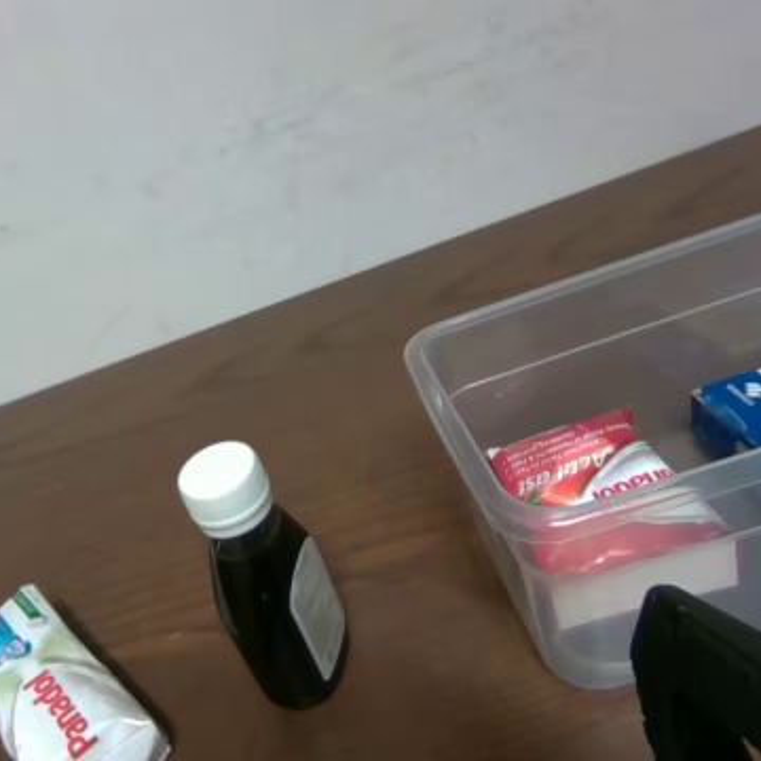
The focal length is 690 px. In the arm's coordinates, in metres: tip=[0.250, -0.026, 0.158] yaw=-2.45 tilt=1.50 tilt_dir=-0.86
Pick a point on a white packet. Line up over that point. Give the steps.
White packet: pixel (64, 709)
Where the gripper would land: below the image
Gap right in the image: about -0.138 m
Gap up in the image: about 0.106 m
Image right, in the arm's axes = (cos(yaw), sin(yaw)) = (cos(-2.45), sin(-2.45)) = (-0.770, -0.638)
Image up, in the arm's axes = (-sin(yaw), cos(yaw)) = (0.638, -0.770)
Move = gap right * image right + gap up * image up = -0.138 * (-0.770, -0.638) + 0.106 * (0.638, -0.770) = (0.174, 0.006) m
Goal = tip + move = (0.250, -0.026) + (0.174, 0.006) = (0.424, -0.020) m
Distance to move = sqrt(0.174^2 + 0.006^2) = 0.174 m
Lined up before moving (within 0.02 m)? 0.174 >= 0.02, so no
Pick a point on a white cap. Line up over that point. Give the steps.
White cap: pixel (225, 478)
Where the gripper would land: below the image
Gap right in the image: about -0.042 m
Gap up in the image: about 0.123 m
Image right, in the arm's axes = (cos(yaw), sin(yaw)) = (cos(-2.45), sin(-2.45)) = (-0.770, -0.638)
Image up, in the arm's axes = (-sin(yaw), cos(yaw)) = (0.638, -0.770)
Move = gap right * image right + gap up * image up = -0.042 * (-0.770, -0.638) + 0.123 * (0.638, -0.770) = (0.111, -0.068) m
Goal = tip + move = (0.250, -0.026) + (0.111, -0.068) = (0.361, -0.094) m
Distance to move = sqrt(0.111^2 + (-0.068)^2) = 0.130 m
Lined up before moving (within 0.02 m)? 0.130 >= 0.02, so no
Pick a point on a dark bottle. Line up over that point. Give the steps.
Dark bottle: pixel (280, 609)
Where the gripper would land: below the image
Gap right in the image: about -0.038 m
Gap up in the image: about 0.111 m
Image right, in the arm's axes = (cos(yaw), sin(yaw)) = (cos(-2.45), sin(-2.45)) = (-0.770, -0.638)
Image up, in the arm's axes = (-sin(yaw), cos(yaw)) = (0.638, -0.770)
Move = gap right * image right + gap up * image up = -0.038 * (-0.770, -0.638) + 0.111 * (0.638, -0.770) = (0.100, -0.061) m
Goal = tip + move = (0.250, -0.026) + (0.100, -0.061) = (0.350, -0.087) m
Distance to move = sqrt(0.100^2 + (-0.061)^2) = 0.117 m
Lined up before moving (within 0.02 m)? 0.117 >= 0.02, so no
